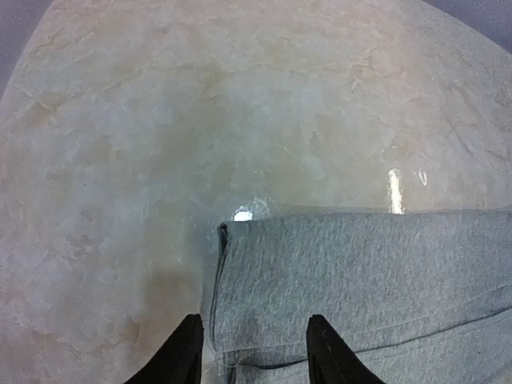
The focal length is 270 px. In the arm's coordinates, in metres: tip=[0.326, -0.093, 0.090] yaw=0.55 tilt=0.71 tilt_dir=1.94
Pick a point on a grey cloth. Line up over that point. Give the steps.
Grey cloth: at (413, 288)
Where the gripper would land: (234, 296)
Offset right in the image ~ 0.155 m
Offset up in the image ~ -0.006 m (measured parallel to the ground, though from here the point appears above the landing spot)
Image right, in the arm's axes = (cos(yaw), sin(yaw)) = (cos(0.55), sin(0.55)) = (0.853, 0.523)
Image up, in the arm's axes = (-sin(yaw), cos(yaw)) = (-0.523, 0.853)
Move = offset right * image right + offset up * image up = 0.155 * (0.853, 0.523) + (-0.006) * (-0.523, 0.853) = (0.135, 0.076) m
Goal = tip + move = (0.326, -0.093) + (0.135, 0.076) = (0.461, -0.017) m
Distance to move = sqrt(0.135**2 + 0.076**2) = 0.155 m
Already lined up (within 0.02 m)? 0.155 >= 0.02, so no
